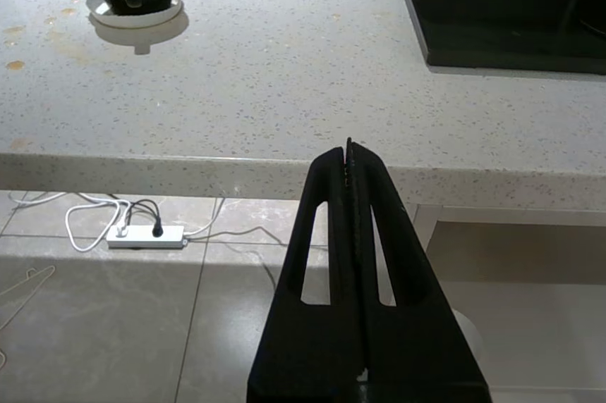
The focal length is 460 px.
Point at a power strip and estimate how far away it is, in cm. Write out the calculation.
Pixel: (139, 239)
Opposite edges: (106, 236), (183, 237)
Apparent size = √((183 − 106)² + (237 − 236)²) = 77 px
Real size ≈ 22.1 cm
Depth = focal length × real size ÷ apparent size = 460 × 22.1 ÷ 77 = 132.0 cm
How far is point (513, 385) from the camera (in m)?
0.585
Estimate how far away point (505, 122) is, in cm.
35.5
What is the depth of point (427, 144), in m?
0.329
